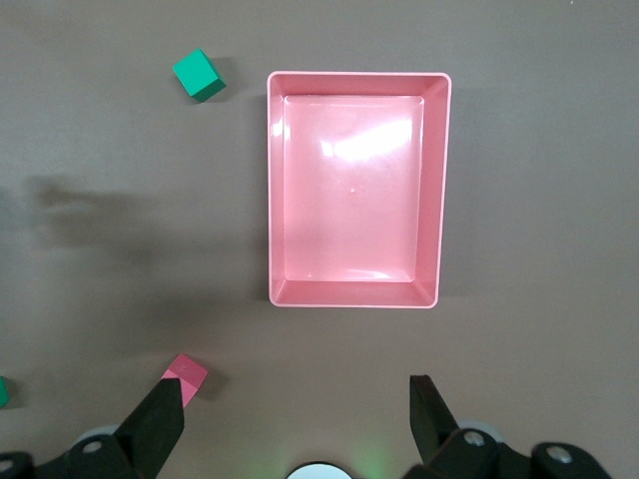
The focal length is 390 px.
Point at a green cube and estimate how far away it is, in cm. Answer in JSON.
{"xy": [197, 76], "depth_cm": 55.1}
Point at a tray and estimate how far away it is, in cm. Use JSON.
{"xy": [275, 200], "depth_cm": 55.8}
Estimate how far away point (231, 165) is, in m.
0.619
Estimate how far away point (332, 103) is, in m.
0.598
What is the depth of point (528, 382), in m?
0.680
